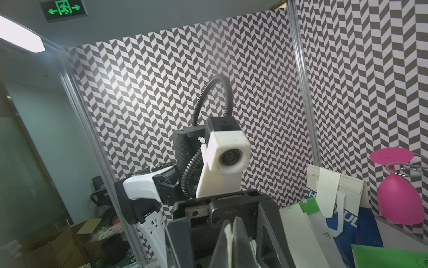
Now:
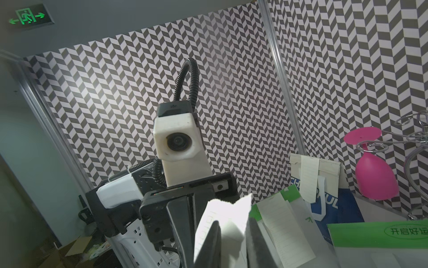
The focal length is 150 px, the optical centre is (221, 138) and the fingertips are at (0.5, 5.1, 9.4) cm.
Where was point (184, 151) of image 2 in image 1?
[232, 166]
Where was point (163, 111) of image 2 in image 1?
[217, 126]
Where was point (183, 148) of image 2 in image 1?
[232, 163]
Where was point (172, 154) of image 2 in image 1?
[222, 168]
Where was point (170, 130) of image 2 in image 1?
[230, 146]
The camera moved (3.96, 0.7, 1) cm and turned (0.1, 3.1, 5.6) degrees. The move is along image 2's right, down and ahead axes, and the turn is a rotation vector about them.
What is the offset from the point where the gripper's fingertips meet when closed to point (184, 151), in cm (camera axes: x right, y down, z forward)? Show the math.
In image 1: (232, 166)
Lens distortion: small
With the camera's turn undone = (232, 166) rotated by (-0.1, -3.1, -5.6) degrees = (227, 165)
Disparity in x = 227 - 184 = 43 px
Pixels from centre = 227 - 221 = 6 px
Depth = (focal length * move right - pixels from centre * move ahead) / disparity = (150 * 3.96 - 6 * 1) / 43 = (594 - 6) / 43 = 588 / 43 = 13.7 cm
Right of the camera = (x - centre x) * depth / focal length = (184 - 221) * 13.7 / 150 = -3.4 cm
Down from the camera = (y - centre y) * depth / focal length = (151 - 138) * 13.7 / 150 = 1.2 cm
Offset = (right, down, depth) - fingertips = (-3.4, 1.2, 13.7) - (0.5, 5.1, 9.4) = (-3.9, -3.9, 4.3) cm
Between the fingers? no
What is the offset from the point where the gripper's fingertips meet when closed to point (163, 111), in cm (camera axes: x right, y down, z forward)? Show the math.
In image 1: (217, 126)
Lens distortion: small
With the camera's turn undone = (217, 126) rotated by (-0.1, -3.1, -5.6) degrees = (208, 127)
Disparity in x = 208 - 163 = 45 px
Pixels from centre = 208 - 221 = -13 px
Depth = (focal length * move right - pixels from centre * move ahead) / disparity = (150 * 3.96 - (-13) * 1) / 45 = (594 - (-13)) / 45 = 607 / 45 = 13.5 cm
Right of the camera = (x - centre x) * depth / focal length = (163 - 221) * 13.5 / 150 = -5.2 cm
Down from the camera = (y - centre y) * depth / focal length = (111 - 138) * 13.5 / 150 = -2.4 cm
Offset = (right, down, depth) - fingertips = (-5.2, -2.4, 13.5) - (0.5, 5.1, 9.4) = (-5.7, -7.5, 4.1) cm
Between the fingers? no
